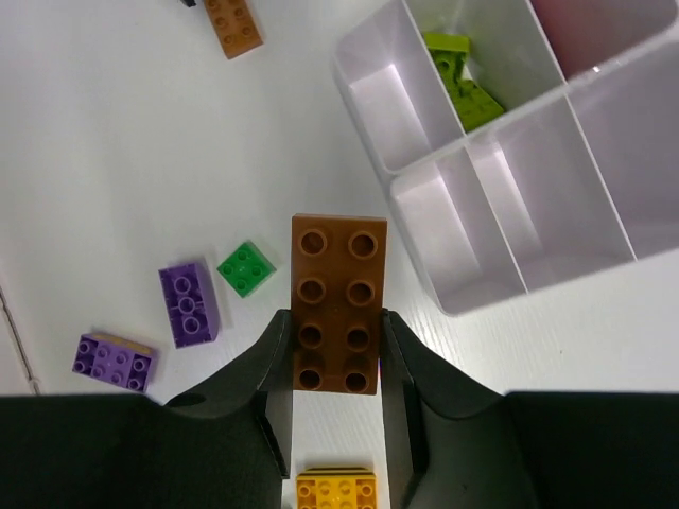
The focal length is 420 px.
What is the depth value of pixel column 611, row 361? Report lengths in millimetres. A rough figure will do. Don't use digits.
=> Three hundred twenty millimetres
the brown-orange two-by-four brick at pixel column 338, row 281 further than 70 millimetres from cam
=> Yes
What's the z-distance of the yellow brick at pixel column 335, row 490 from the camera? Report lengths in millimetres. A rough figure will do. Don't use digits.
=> Three hundred nineteen millimetres
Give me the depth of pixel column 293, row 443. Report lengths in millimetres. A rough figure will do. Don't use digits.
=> Sixty millimetres
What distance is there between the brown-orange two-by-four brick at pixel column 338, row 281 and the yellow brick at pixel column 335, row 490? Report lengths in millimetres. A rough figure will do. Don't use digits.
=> Two hundred fifty-one millimetres
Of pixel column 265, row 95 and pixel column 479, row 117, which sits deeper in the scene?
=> Pixel column 265, row 95
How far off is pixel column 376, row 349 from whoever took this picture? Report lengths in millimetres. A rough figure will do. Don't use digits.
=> One hundred three millimetres
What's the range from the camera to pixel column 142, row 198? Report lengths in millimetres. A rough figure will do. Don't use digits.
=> Three hundred forty-four millimetres
